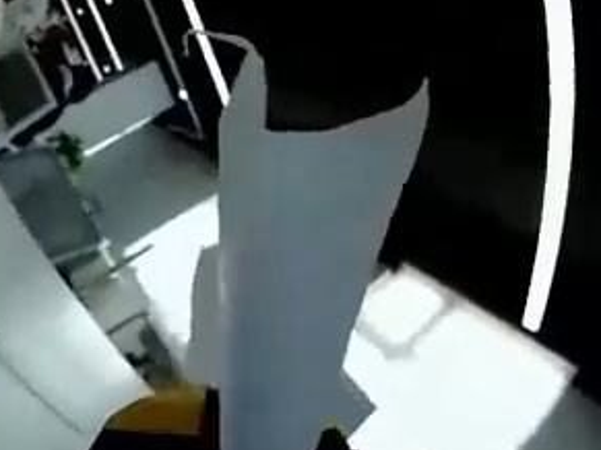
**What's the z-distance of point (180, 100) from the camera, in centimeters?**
About 583.7 centimeters

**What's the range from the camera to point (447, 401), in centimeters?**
About 254.2 centimeters

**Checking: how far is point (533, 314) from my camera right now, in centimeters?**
About 227.8 centimeters

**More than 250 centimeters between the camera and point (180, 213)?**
Yes

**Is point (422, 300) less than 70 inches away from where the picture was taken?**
No

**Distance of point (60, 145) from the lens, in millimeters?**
About 3175 millimeters

